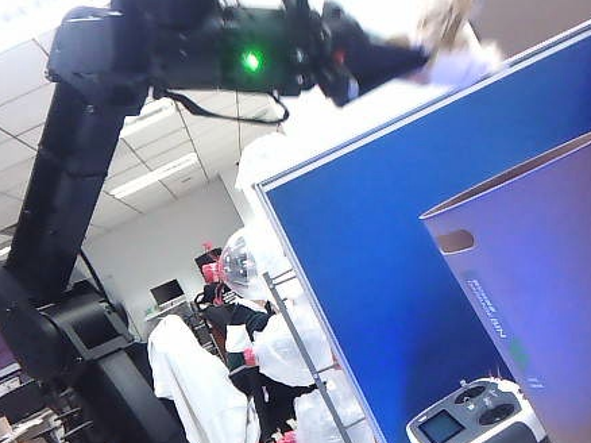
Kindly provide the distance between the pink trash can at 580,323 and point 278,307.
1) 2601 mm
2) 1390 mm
2) 1390 mm

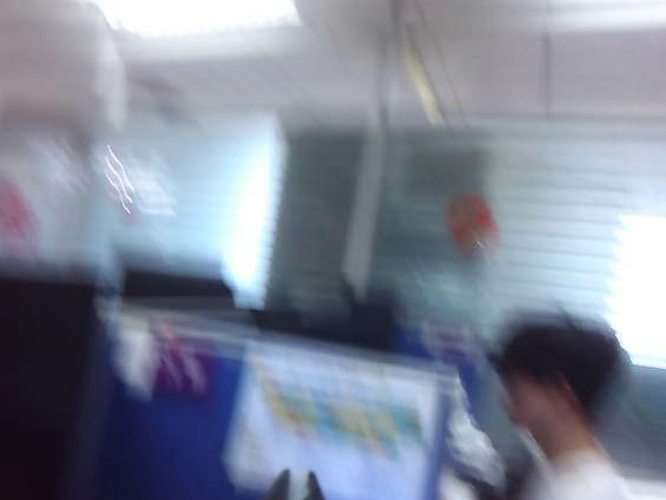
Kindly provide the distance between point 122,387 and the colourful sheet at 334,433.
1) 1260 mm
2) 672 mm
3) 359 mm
3) 359 mm

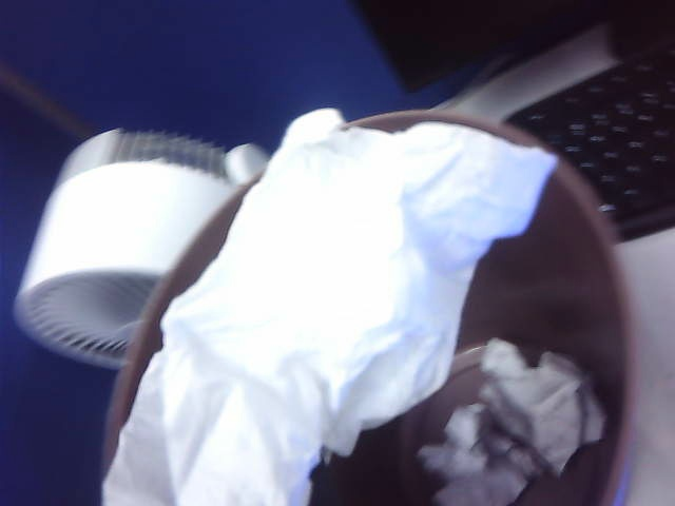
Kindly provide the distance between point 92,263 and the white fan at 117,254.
17 mm

